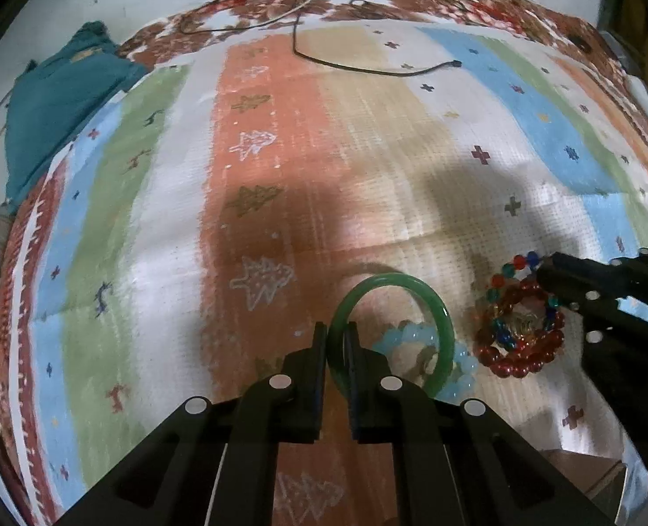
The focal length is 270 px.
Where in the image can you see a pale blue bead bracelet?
(464, 367)

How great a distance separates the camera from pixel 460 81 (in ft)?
0.78

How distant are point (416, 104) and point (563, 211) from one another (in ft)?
0.56

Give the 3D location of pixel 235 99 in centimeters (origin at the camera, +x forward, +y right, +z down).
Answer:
(24.7, -9.9, -17.9)

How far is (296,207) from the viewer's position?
185mm

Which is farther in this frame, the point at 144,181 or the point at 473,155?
the point at 144,181

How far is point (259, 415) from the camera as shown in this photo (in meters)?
0.06

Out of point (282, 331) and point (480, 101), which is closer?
point (282, 331)

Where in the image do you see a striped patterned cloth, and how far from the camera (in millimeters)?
(285, 151), 209 millimeters

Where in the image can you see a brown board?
(585, 468)

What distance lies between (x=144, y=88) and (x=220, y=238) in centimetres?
37.4

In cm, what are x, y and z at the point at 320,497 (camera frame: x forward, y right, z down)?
(10.9, -0.4, 13.1)

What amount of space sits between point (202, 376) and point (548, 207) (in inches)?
11.11

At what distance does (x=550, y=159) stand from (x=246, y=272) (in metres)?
0.30

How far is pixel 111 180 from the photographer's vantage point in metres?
0.23

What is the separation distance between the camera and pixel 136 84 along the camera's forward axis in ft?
1.06

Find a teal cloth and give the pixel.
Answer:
[61,103]

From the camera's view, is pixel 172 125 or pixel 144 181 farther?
pixel 172 125

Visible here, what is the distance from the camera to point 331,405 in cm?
13.5

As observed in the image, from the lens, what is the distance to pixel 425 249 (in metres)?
0.17

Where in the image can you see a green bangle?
[444,323]

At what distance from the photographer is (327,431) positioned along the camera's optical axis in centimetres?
12.8

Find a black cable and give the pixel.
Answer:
[378,72]
